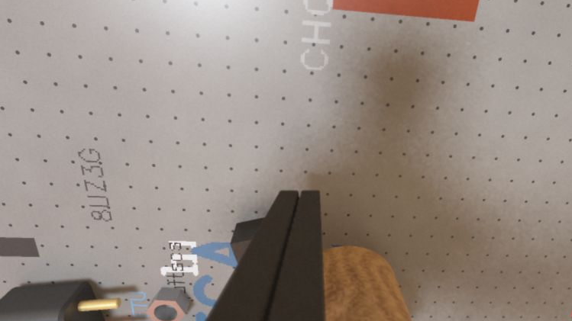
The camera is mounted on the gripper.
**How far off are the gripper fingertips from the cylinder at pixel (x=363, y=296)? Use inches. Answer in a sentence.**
The Euclidean distance from the gripper fingertips to the cylinder at pixel (x=363, y=296) is 1.8 in.

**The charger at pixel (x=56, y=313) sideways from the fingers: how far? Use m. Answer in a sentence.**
The lateral shift required before the jaws line up with the charger at pixel (x=56, y=313) is 0.105 m left.

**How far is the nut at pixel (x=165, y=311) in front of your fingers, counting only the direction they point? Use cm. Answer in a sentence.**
In the gripper's forward direction, the gap from the tips to the nut at pixel (x=165, y=311) measures 2.8 cm.

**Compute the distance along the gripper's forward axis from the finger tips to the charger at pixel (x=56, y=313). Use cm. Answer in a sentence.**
In the gripper's forward direction, the gap from the tips to the charger at pixel (x=56, y=313) measures 0.6 cm.

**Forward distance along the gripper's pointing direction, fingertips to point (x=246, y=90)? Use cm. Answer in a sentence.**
Along the gripper's pointing direction, point (x=246, y=90) lies ahead of the fingertips by 2.6 cm.

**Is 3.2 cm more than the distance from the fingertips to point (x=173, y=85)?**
No.

